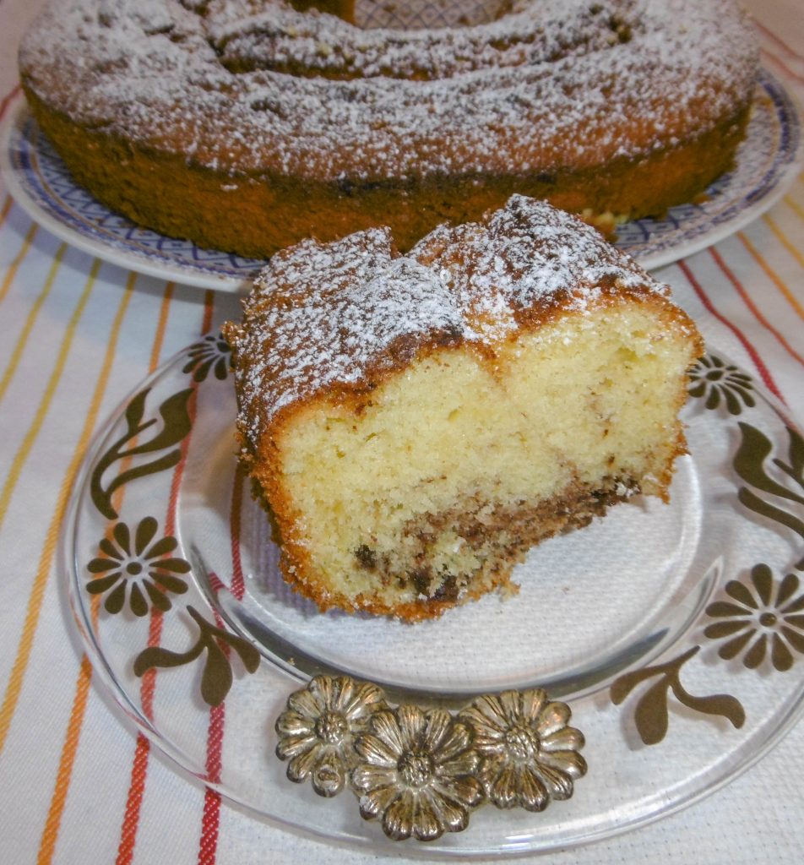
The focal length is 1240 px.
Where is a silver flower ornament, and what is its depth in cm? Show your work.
Location: (417, 772)
Edge pixels: (395, 709), (438, 836)
Size in the image = √((438 − 395)² + (836 − 709)²) = 134 px
Physical size ≈ 2.4 cm
Distance = focal length × physical size ÷ size in the image = 1240 × 2.4 ÷ 134 = 22.2 cm
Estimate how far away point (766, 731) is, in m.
0.228
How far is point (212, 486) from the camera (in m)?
0.285
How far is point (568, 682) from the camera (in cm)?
24.5
